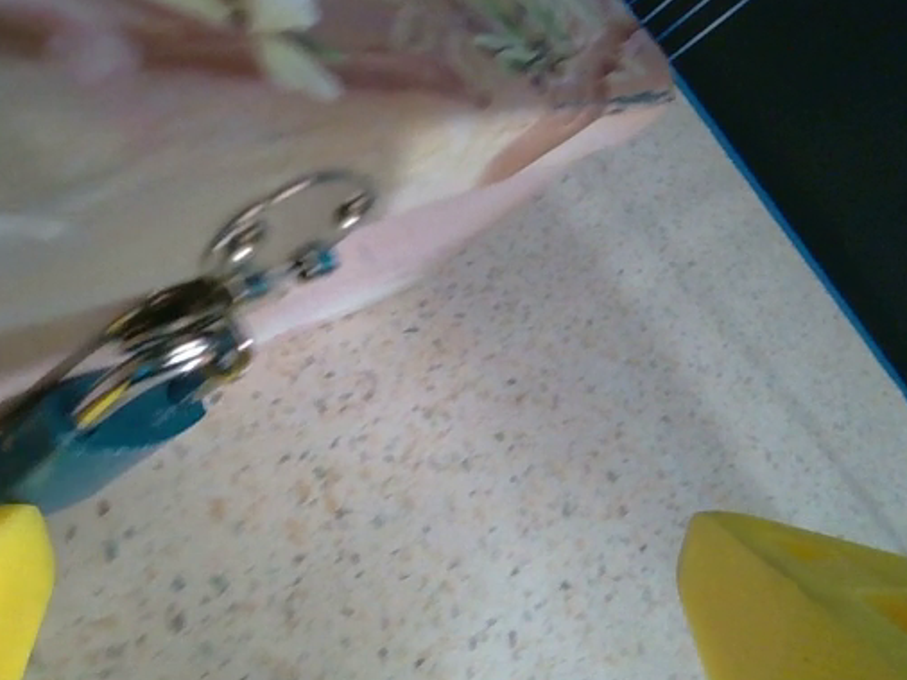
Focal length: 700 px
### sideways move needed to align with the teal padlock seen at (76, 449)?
3.5 centimetres to the left

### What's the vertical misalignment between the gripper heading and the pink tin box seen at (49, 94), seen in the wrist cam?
6.3 centimetres up

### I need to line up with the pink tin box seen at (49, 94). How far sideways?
2.2 centimetres to the left

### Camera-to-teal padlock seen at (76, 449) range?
8.5 centimetres

